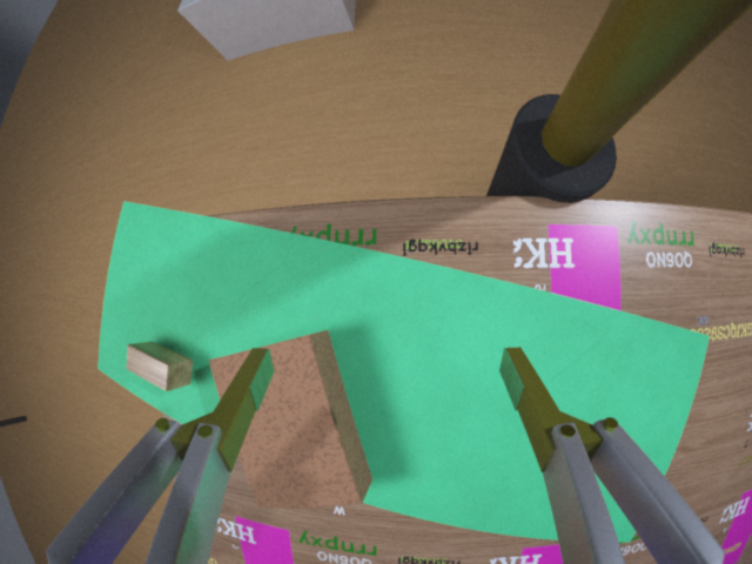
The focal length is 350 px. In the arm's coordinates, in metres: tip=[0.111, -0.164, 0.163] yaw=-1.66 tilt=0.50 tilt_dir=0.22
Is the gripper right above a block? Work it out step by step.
Block: pixel (159, 366)
Spot straight below the gripper: (416, 329)
Error right in the picture ≈ -0.222 m
Error up in the picture ≈ -0.039 m
Picture right, in the arm's axes = (cos(yaw), sin(yaw)) = (cos(-1.66), sin(-1.66)) = (-0.089, -0.996)
Picture up, in the arm's axes = (-sin(yaw), cos(yaw)) = (0.996, -0.089)
Move = error right × picture right + error up × picture up = -0.222 × (-0.089, -0.996) + (-0.039) × (0.996, -0.089) = (-0.019, 0.225) m
Goal = tip + move = (0.111, -0.164) + (-0.019, 0.225) = (0.092, 0.061) m
Length of the move = √((-0.019)² + 0.225²) = 0.226 m
Lined up (within 0.02 m)? 0.226 ≥ 0.02, so no
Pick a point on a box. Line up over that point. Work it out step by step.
Box: pixel (301, 429)
Spot straight below the gripper: (416, 329)
Error right in the picture ≈ -0.077 m
Error up in the picture ≈ -0.071 m
Picture right, in the arm's axes = (cos(yaw), sin(yaw)) = (cos(-1.66), sin(-1.66)) = (-0.089, -0.996)
Picture up, in the arm's axes = (-sin(yaw), cos(yaw)) = (0.996, -0.089)
Move = error right × picture right + error up × picture up = -0.077 × (-0.089, -0.996) + (-0.071) × (0.996, -0.089) = (-0.064, 0.083) m
Goal = tip + move = (0.111, -0.164) + (-0.064, 0.083) = (0.047, -0.081) m
Length of the move = √((-0.064)² + 0.083²) = 0.105 m
Lined up before the move (within 0.02 m)? 0.105 ≥ 0.02, so no
